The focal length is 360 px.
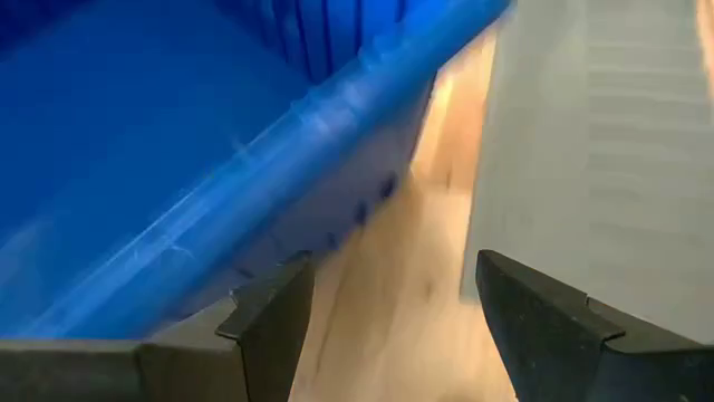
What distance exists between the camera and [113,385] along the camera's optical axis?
0.118 ft

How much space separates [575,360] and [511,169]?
265 mm

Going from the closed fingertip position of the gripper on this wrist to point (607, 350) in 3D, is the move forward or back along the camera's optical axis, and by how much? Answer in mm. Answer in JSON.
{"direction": "back", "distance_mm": 53}

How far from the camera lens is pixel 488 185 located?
11.95 inches

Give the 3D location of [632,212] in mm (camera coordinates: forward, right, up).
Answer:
(275, 209, -7)

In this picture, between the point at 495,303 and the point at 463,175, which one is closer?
the point at 495,303

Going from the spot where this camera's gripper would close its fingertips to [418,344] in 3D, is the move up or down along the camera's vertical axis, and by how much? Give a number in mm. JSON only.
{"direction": "down", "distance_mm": 81}

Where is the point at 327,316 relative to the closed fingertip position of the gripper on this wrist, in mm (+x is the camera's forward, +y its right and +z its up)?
(161, -35, -65)

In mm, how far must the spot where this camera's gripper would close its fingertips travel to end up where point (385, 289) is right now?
173

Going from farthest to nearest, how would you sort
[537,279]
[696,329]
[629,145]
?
[629,145]
[696,329]
[537,279]

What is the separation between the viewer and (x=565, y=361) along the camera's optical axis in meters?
0.067

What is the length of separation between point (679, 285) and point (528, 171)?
12.9 centimetres

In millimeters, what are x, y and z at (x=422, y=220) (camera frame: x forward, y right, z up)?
(299, 51, -14)

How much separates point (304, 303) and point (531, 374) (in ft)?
0.182

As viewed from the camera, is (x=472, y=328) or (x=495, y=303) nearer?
(x=495, y=303)

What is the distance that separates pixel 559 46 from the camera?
36.0cm

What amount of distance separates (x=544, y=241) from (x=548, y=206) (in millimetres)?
31

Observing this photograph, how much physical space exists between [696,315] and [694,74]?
8.74 inches

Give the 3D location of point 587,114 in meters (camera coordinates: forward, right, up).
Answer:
(0.320, 0.203, 0.080)

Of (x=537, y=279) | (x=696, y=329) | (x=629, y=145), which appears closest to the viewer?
(x=537, y=279)

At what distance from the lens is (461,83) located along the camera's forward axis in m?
0.360

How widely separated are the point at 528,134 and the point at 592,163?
0.186 ft

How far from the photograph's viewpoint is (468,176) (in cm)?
31.1

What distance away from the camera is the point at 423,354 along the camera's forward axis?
254mm

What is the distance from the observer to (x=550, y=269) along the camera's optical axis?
26.5 cm

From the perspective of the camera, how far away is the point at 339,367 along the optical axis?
0.832 feet

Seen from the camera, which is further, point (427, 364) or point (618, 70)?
point (618, 70)
